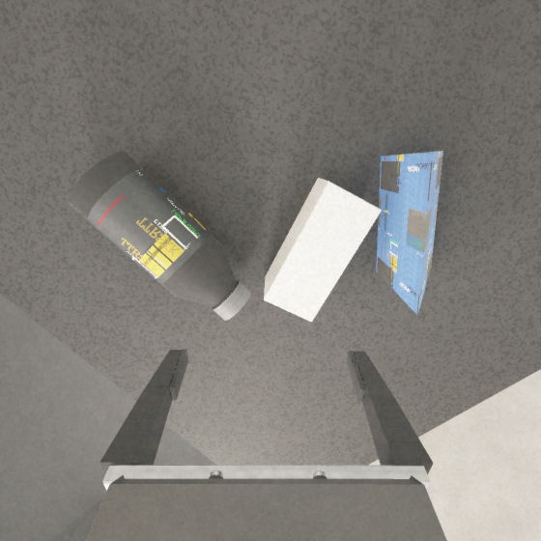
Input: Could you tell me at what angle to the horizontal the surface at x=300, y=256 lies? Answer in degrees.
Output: 0
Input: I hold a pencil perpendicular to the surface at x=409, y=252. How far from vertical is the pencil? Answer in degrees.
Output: 90
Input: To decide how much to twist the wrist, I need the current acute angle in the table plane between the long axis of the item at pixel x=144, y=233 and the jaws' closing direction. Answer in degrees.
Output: 46
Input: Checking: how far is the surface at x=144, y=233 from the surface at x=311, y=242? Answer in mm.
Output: 107
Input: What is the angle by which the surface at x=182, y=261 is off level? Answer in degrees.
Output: 17
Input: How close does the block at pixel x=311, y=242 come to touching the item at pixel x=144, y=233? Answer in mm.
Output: 11
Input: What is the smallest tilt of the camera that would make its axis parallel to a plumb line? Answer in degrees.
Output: 20
